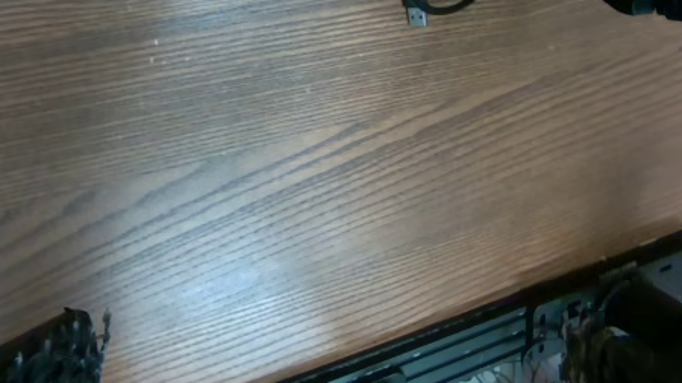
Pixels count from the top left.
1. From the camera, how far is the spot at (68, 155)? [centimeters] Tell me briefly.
The estimated depth of the spot at (68, 155) from the camera is 29 cm.
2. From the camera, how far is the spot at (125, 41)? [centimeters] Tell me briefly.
The estimated depth of the spot at (125, 41) from the camera is 28 cm.
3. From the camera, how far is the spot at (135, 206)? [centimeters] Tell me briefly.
The estimated depth of the spot at (135, 206) from the camera is 32 cm.
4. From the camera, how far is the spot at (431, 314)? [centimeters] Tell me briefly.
The estimated depth of the spot at (431, 314) from the camera is 44 cm.
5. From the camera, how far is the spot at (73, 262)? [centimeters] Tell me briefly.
The estimated depth of the spot at (73, 262) from the camera is 32 cm.
